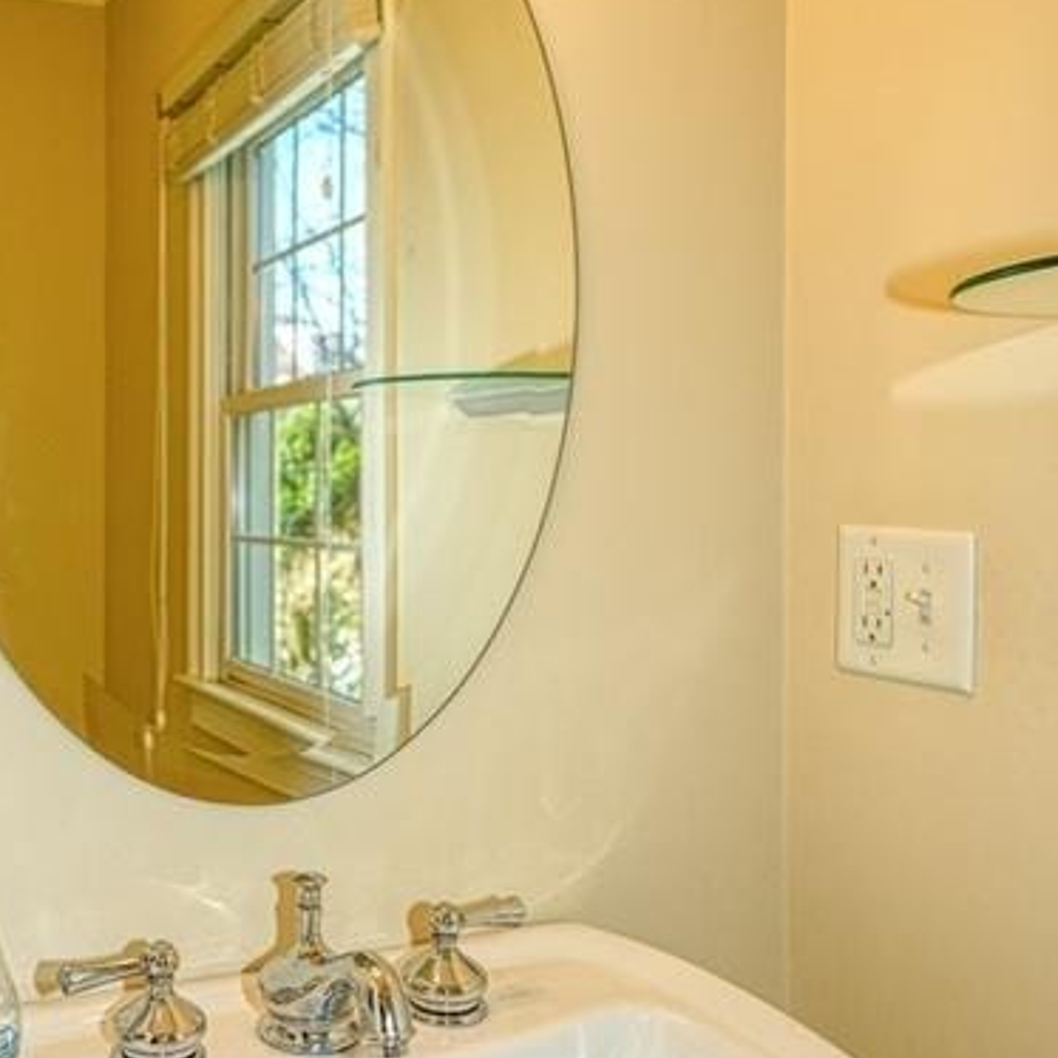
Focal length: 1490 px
[request] How far apart are the light switch plate at pixel (909, 605) and the oval mirror at pixel (228, 259) in real space, point to point? Roughly is fine.
[reply] 568 mm.
[request] From the camera, how far is the light switch plate at pixel (909, 605)? Roughly is fine.
[reply] 1120 mm.
[request] Please tell me the depth of the spot at pixel (775, 63) as seen from the camera. Roughly is fine.
[reply] 1238 mm.
[request] The oval mirror is how far from the camera? Roughly is fine.
[reply] 1060 mm.
[request] distance camera the spot at pixel (424, 205)
Roughly is fine.
[reply] 1111 mm.
[request] Would you say the spot at pixel (75, 806) lies more than 2300 mm from where the camera is? (yes/no)
[reply] No.
